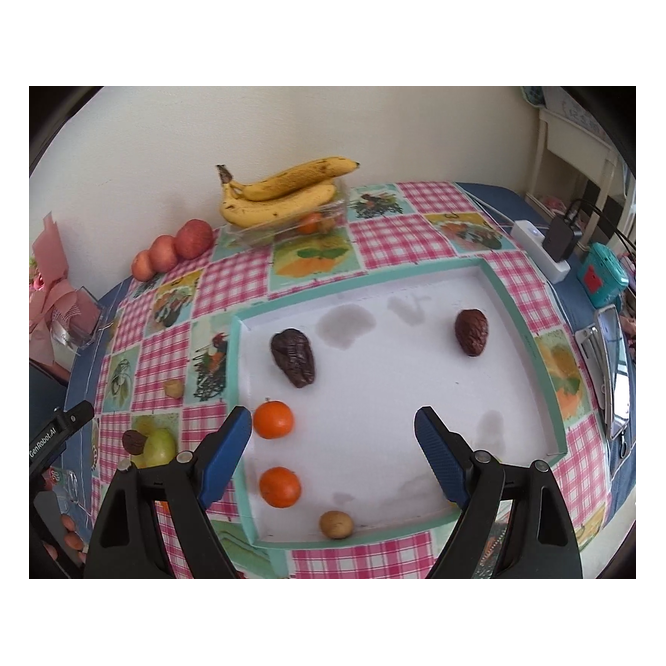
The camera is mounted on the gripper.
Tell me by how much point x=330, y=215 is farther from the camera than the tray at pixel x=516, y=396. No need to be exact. Along the optical axis, point x=330, y=215 is offset behind the tray at pixel x=516, y=396 by 11 cm.
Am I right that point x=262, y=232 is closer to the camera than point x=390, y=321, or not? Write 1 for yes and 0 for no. 0
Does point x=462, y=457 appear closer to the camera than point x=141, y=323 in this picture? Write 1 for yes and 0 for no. 1
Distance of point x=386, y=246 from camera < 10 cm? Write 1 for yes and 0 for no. 0
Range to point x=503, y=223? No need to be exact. Measured from the camera, point x=503, y=223 is 28 cm away.
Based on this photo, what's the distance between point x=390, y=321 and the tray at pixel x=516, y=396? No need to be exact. The 3D distance between point x=390, y=321 and the tray at pixel x=516, y=396 comes to 15 cm.
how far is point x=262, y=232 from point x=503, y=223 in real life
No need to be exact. The actual distance between point x=503, y=223 and point x=262, y=232 is close to 40 cm.
